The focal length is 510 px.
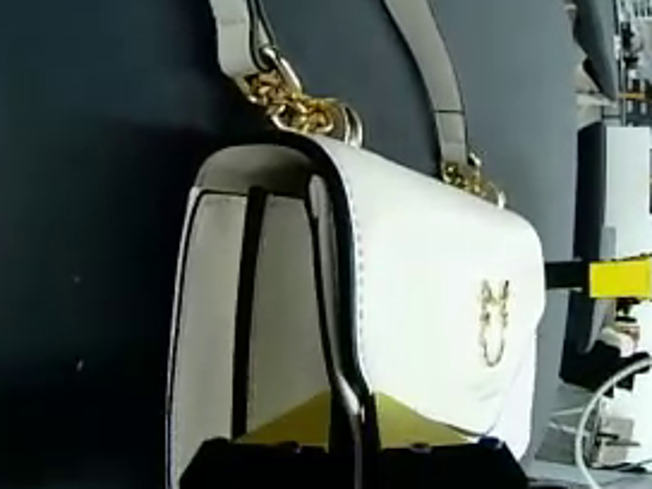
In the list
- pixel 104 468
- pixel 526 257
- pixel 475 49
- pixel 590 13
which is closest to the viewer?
pixel 104 468

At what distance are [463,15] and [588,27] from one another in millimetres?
1465

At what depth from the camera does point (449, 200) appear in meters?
0.152

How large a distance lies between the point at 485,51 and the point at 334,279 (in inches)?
11.24

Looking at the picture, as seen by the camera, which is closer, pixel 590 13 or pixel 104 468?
pixel 104 468

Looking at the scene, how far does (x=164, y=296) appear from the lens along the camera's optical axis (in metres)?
0.127

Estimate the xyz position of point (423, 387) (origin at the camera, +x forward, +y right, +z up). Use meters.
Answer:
(0.133, 0.026, -0.039)

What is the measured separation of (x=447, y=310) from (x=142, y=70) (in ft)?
0.346

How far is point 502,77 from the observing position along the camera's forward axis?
36.1 cm

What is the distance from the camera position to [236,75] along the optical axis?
131 millimetres

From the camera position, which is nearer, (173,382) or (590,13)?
(173,382)

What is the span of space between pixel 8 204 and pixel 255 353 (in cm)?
6.6

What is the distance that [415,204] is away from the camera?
0.425 ft

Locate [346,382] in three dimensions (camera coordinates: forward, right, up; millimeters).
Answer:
(101, 4, -28)

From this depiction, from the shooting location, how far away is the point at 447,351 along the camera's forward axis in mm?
144

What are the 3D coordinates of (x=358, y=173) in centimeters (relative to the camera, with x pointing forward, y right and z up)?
(10.9, 0.7, 1.5)

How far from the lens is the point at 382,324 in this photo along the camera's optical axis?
0.113 metres

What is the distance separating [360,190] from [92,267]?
0.064 metres

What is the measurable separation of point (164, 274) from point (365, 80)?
11.9cm

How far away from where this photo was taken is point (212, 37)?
13.2 cm

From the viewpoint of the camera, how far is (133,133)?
11.5 cm

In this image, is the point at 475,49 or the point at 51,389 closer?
the point at 51,389

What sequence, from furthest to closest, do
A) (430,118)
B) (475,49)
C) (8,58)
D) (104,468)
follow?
1. (475,49)
2. (430,118)
3. (104,468)
4. (8,58)
